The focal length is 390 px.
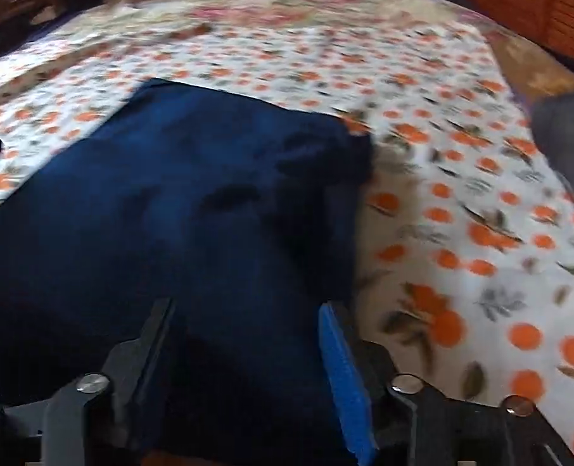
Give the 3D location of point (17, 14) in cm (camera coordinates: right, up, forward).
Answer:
(-123.1, 101.7, 136.6)

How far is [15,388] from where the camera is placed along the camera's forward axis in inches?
5.71

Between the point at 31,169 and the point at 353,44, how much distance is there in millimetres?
559

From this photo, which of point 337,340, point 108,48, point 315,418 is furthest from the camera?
point 108,48

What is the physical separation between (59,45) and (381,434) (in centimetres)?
117.9

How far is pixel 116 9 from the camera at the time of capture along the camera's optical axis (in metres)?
1.24

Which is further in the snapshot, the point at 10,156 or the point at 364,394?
the point at 10,156

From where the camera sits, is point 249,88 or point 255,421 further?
point 249,88

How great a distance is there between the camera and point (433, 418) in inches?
2.75

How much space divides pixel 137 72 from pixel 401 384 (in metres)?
0.70

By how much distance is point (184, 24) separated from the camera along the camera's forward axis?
0.92 m

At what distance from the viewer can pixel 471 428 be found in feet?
0.24

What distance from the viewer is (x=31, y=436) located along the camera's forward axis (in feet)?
0.20

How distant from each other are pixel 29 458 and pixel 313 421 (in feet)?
0.35

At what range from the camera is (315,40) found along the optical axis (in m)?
0.70

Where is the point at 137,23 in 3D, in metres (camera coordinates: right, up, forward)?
(-0.434, 0.621, 1.026)

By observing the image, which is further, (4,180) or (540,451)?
(4,180)

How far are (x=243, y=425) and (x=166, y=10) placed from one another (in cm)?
134.9

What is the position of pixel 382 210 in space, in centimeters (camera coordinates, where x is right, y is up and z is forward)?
(6.9, 1.6, 28.7)

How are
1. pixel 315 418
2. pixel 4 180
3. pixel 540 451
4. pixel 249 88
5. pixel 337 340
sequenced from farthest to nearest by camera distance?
pixel 249 88, pixel 4 180, pixel 315 418, pixel 337 340, pixel 540 451

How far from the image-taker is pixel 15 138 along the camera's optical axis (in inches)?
17.88

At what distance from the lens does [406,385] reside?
0.08 meters

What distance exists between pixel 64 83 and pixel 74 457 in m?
0.74
